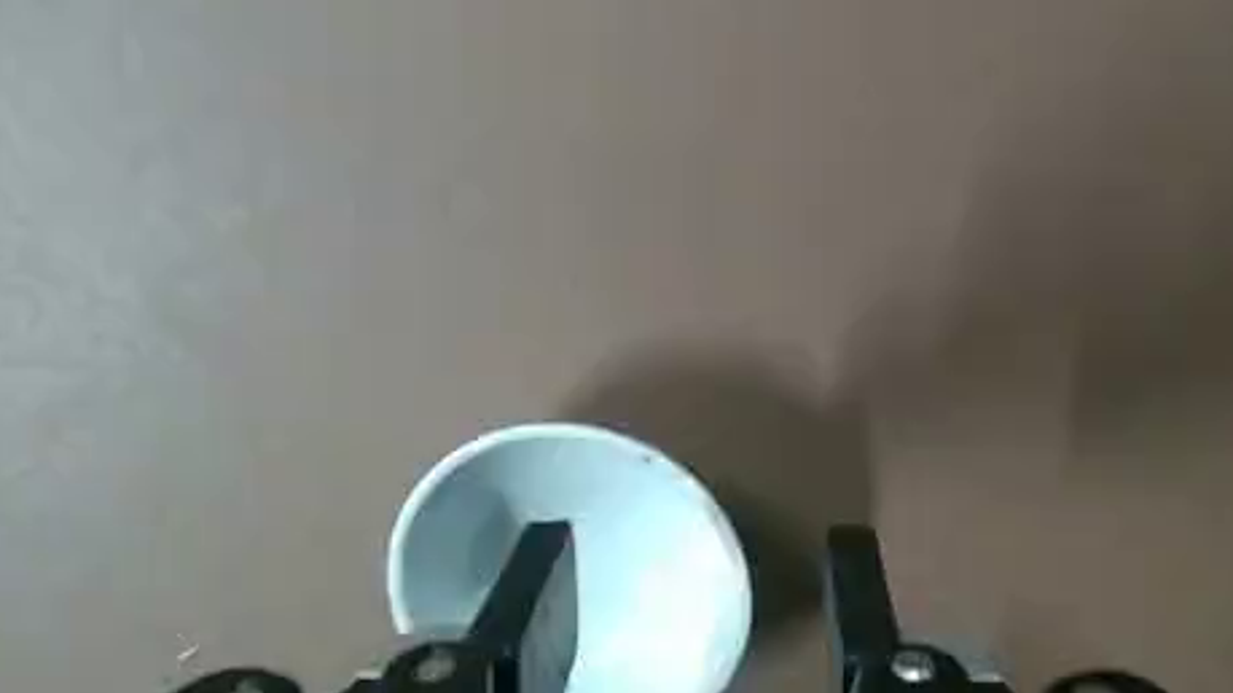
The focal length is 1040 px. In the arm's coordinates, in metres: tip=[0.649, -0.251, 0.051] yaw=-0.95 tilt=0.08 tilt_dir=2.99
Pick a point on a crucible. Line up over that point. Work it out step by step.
Crucible: at (656, 597)
Where the gripper would land: (720, 497)
Gap right in the picture ≈ -0.013 m
Gap up in the picture ≈ -0.021 m
Picture right, in the arm's axes = (cos(yaw), sin(yaw)) = (cos(-0.95), sin(-0.95)) = (0.582, -0.813)
Picture up, in the arm's axes = (-sin(yaw), cos(yaw)) = (0.813, 0.582)
Move = gap right × picture right + gap up × picture up = -0.013 × (0.582, -0.813) + (-0.021) × (0.813, 0.582) = (-0.025, -0.002) m
Goal = tip + move = (0.649, -0.251) + (-0.025, -0.002) = (0.624, -0.253) m
Length of the move = √((-0.025)² + (-0.002)²) = 0.025 m
Lined up before moving (within 0.02 m)? 0.025 ≥ 0.02, so no
